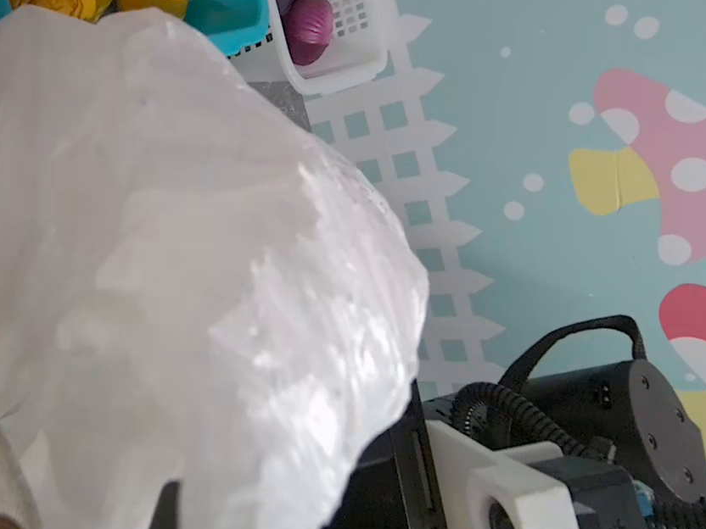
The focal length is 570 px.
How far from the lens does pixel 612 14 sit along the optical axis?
2.050 ft

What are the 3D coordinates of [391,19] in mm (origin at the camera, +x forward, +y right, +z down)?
(688, 41, -274)

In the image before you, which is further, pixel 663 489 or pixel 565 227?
pixel 565 227

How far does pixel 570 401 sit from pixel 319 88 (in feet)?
1.100

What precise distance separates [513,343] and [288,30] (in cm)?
45.1

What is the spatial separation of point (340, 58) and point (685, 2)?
321mm

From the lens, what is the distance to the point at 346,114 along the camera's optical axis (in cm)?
75.1

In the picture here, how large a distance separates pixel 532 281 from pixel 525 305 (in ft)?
0.105

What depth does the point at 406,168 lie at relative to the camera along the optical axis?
0.752 meters

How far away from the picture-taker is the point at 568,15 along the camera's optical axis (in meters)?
0.635

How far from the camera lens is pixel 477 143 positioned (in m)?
0.713

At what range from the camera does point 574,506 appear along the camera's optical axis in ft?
0.699

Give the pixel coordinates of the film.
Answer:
(166,245)

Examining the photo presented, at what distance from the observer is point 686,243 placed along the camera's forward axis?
2.255 ft

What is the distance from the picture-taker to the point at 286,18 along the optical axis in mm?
618

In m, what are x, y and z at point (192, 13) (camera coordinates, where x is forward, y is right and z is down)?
(0.438, -0.132, -0.196)
